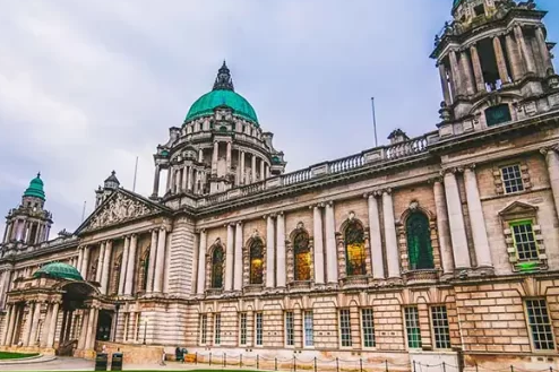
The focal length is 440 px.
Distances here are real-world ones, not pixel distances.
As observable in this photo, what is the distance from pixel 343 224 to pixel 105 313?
23.9 meters

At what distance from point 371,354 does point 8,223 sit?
6026 cm

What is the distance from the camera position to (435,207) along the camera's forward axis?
1093 inches

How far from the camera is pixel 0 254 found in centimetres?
6203

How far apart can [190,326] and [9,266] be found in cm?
3903

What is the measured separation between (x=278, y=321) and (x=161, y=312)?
10410 mm

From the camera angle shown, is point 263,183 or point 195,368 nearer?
point 195,368

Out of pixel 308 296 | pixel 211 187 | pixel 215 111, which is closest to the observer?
pixel 308 296

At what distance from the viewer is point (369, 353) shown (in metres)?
27.2

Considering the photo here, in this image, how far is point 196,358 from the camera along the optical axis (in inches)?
1318

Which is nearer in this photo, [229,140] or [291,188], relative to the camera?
[291,188]

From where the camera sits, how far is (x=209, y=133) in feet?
189

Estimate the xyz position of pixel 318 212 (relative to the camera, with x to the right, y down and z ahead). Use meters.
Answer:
(2.78, 1.90, 32.32)

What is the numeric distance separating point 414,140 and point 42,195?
5934cm

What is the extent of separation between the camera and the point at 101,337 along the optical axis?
39042 mm

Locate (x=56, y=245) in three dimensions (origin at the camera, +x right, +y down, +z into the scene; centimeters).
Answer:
(-2844, 764, 5385)

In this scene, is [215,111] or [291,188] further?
[215,111]

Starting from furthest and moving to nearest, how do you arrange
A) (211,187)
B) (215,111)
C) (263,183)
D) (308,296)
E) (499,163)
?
(215,111), (211,187), (263,183), (308,296), (499,163)

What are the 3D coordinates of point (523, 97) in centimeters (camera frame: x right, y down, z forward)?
(1365, -498, 2549)

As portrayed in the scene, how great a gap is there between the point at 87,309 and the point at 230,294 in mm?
12509

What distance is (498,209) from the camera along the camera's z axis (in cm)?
2462

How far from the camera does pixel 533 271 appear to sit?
2242 cm

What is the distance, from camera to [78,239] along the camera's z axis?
4995 cm
